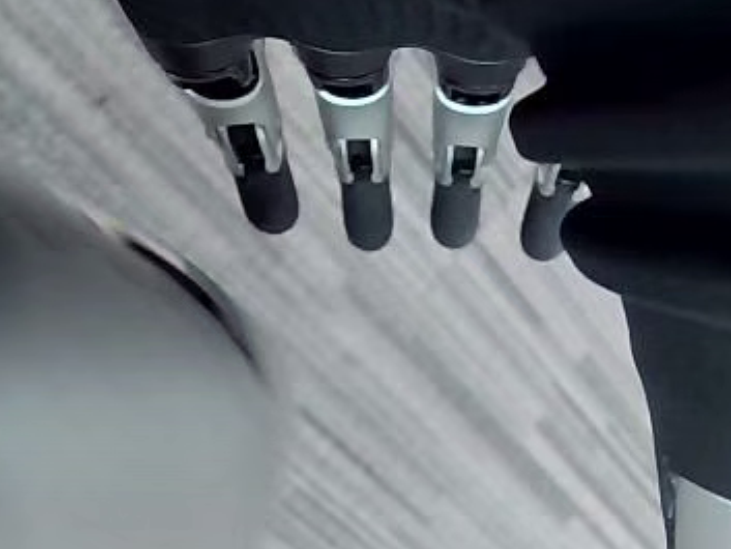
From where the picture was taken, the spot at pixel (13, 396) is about fifteen centimetres away.
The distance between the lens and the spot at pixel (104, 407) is eighteen centimetres.
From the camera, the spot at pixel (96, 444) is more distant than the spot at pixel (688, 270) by eleven centimetres.
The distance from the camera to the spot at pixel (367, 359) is fifty-nine centimetres.
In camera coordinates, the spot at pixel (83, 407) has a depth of seventeen centimetres.
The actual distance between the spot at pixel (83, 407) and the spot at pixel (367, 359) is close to forty-two centimetres.
